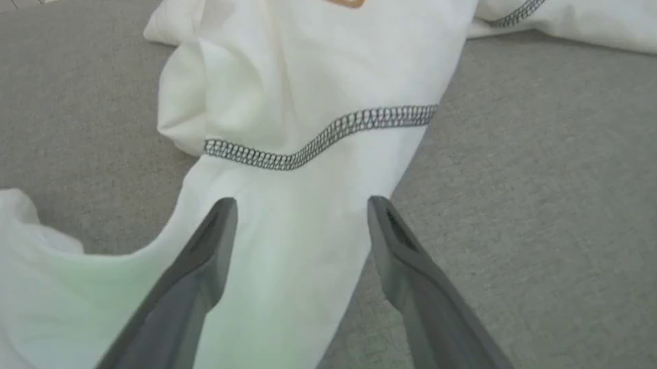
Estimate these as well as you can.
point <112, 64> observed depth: 7.9 in.
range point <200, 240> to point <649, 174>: 8.3 in.
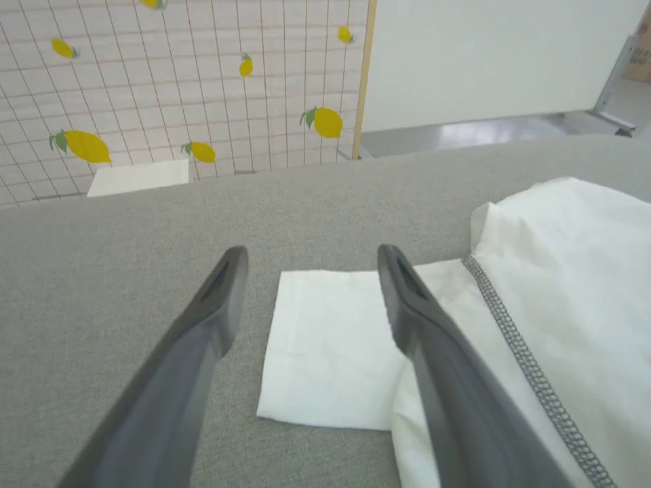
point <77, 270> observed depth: 9.8 in.
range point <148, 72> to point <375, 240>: 26.7 in.
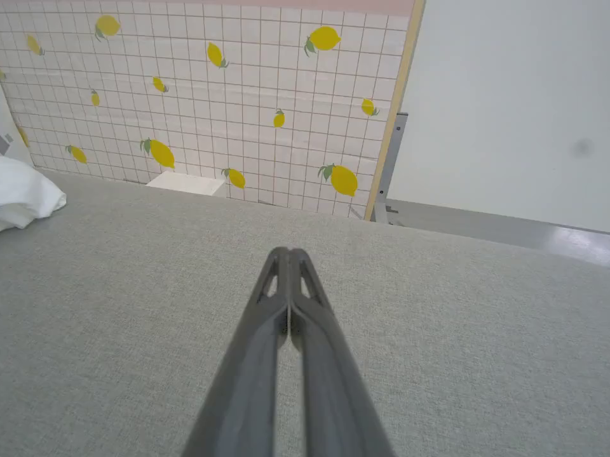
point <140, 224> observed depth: 14.4 in.
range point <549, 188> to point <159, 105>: 47.9 in.
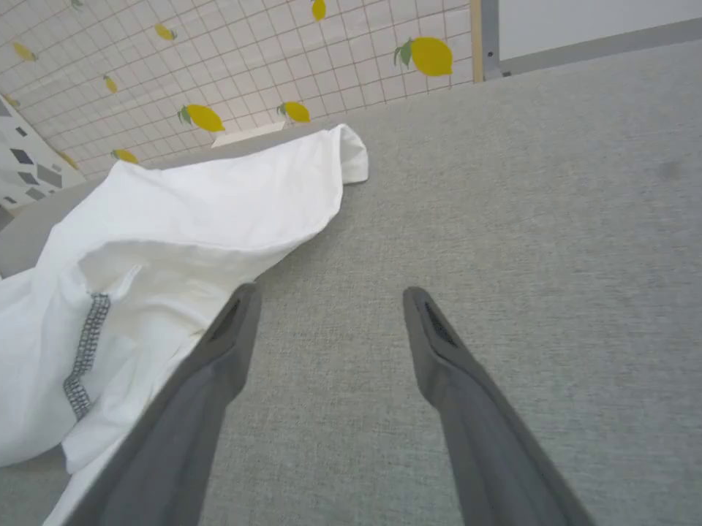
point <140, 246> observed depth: 7.7 in.
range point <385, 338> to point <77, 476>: 7.1 in.
